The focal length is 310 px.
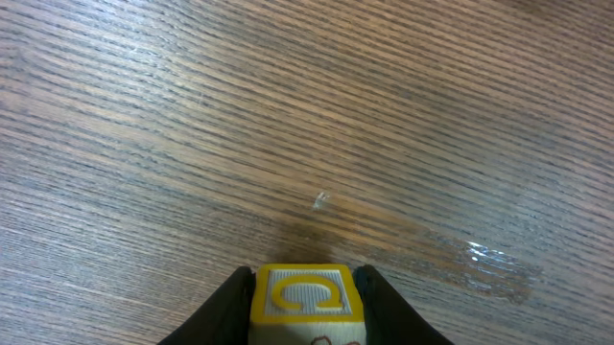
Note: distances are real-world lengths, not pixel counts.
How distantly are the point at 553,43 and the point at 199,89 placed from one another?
0.12 metres

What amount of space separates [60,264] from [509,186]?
160 millimetres

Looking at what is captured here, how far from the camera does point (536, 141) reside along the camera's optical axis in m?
0.11

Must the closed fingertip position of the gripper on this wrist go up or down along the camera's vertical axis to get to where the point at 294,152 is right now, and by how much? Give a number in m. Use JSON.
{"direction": "up", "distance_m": 0.041}

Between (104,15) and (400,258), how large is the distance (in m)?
0.12

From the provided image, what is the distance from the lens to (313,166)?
0.10 m

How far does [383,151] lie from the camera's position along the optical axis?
0.10 metres

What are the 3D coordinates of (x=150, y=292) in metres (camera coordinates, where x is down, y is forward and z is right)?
(0.043, 0.111, -0.057)

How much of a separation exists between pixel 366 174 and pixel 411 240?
2.9 centimetres

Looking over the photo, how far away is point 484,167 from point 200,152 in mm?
97

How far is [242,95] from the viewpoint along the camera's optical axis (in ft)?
0.33

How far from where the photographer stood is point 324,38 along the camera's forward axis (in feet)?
0.32

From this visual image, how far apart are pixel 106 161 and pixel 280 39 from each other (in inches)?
2.73

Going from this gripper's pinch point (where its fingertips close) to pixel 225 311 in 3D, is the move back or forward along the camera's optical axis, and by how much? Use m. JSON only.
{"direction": "back", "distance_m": 0.029}

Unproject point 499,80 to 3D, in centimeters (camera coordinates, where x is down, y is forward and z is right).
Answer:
(-3.1, 10.2, 6.3)

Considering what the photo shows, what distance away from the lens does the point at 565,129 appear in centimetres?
10.6

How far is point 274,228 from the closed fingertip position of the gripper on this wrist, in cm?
2.2

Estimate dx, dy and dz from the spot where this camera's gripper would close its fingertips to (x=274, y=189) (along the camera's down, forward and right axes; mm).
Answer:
(-28, 11, -10)

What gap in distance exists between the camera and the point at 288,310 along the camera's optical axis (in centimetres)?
7.8

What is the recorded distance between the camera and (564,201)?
110mm

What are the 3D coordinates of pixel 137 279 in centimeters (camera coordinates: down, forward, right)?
(3.8, 11.0, -6.1)

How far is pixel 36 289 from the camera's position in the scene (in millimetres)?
110
